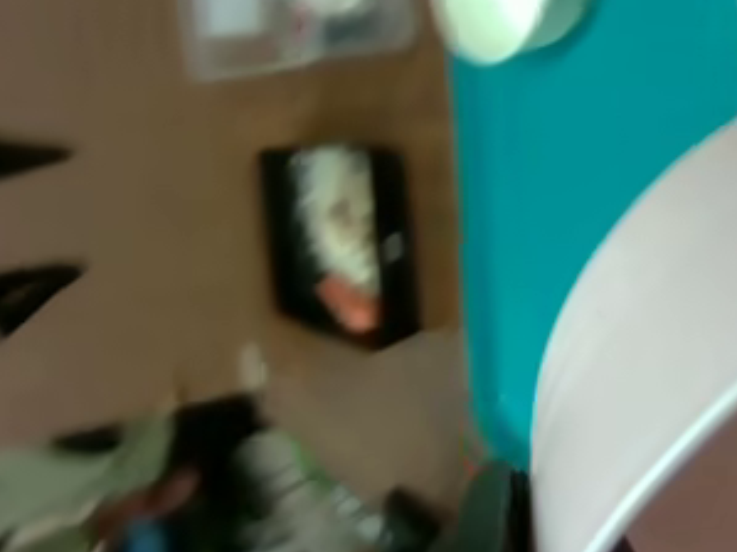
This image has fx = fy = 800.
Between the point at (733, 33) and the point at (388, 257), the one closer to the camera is the point at (733, 33).
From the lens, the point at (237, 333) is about 117.2 centimeters away.
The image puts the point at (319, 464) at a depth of 99.7 centimeters.
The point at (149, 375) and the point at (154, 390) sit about 2.2 centimeters from each other.
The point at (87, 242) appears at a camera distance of 105.7 centimeters.
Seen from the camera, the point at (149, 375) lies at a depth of 113.6 centimeters.
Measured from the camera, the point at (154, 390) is 114.4 centimeters away.
